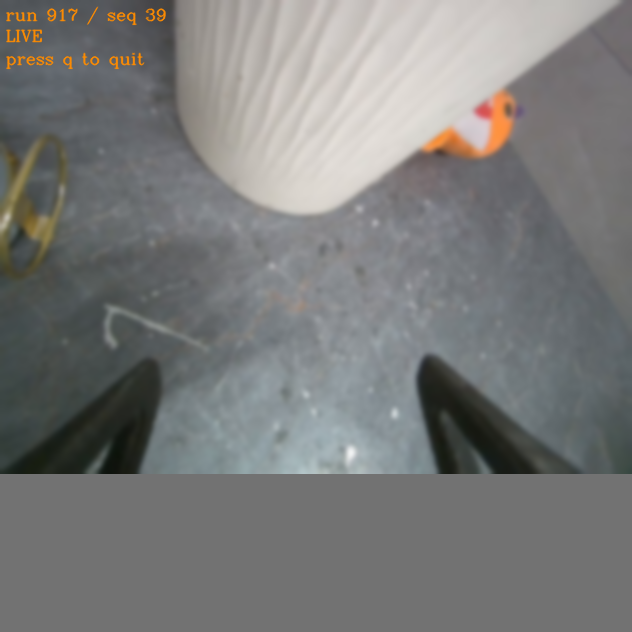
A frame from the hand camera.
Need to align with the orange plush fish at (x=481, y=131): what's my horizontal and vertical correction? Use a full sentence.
The lateral and vertical move bringing the gripper in line with the orange plush fish at (x=481, y=131) is 25.9 cm right and 3.3 cm up.
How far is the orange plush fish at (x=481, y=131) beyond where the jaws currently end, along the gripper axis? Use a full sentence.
The gripper's remaining advance to be level with the orange plush fish at (x=481, y=131) is 30.2 cm.
